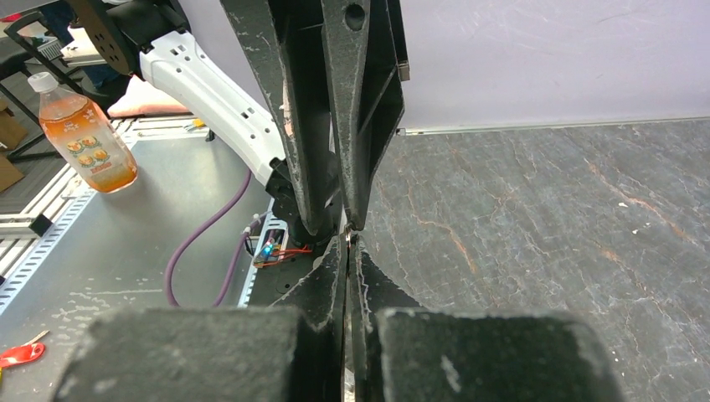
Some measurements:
* **the orange drink bottle width, estimated:** 8.8 cm
* **the orange drink bottle range from camera:** 55.6 cm
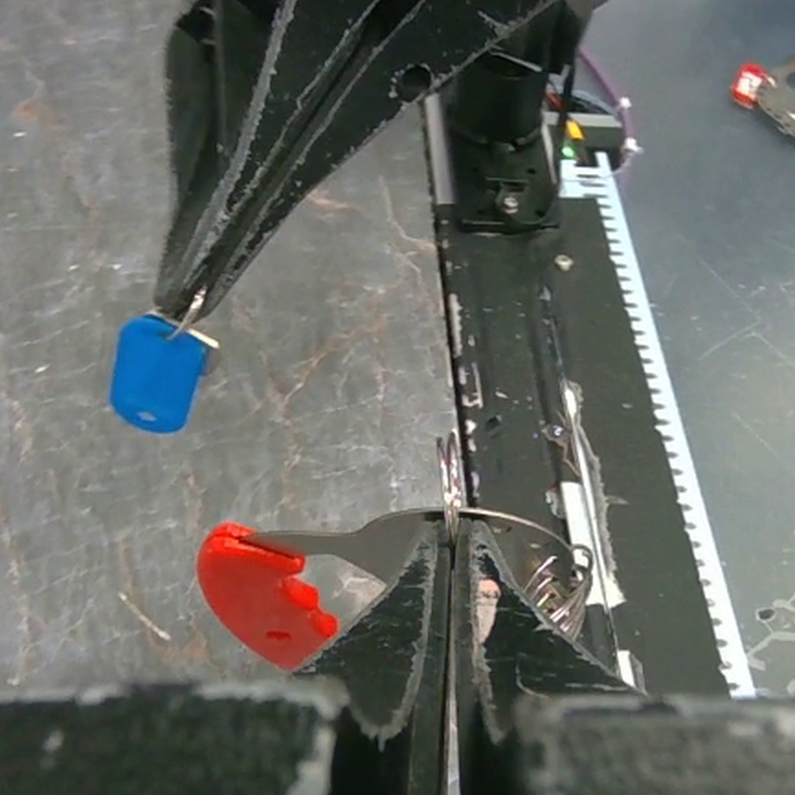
* **the blue-headed key width, estimated:** 2.1 cm
* **the blue-headed key range from camera:** 19.5 cm
